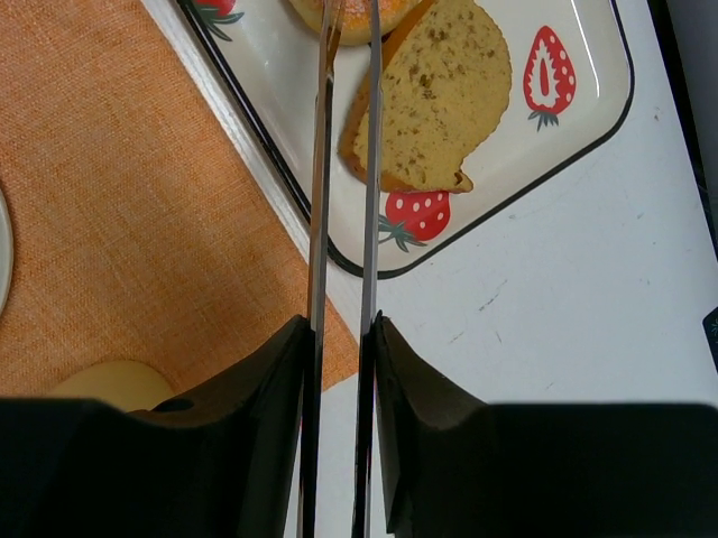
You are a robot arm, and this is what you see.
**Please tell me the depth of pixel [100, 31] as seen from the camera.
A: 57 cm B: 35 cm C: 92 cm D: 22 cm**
D

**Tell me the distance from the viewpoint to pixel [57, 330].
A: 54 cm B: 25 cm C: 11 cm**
B

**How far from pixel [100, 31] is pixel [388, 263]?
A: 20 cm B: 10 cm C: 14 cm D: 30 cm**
A

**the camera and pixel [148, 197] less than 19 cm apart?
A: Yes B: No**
B

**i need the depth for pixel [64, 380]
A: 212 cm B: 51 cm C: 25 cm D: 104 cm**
C

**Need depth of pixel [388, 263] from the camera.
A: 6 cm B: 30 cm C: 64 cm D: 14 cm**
B

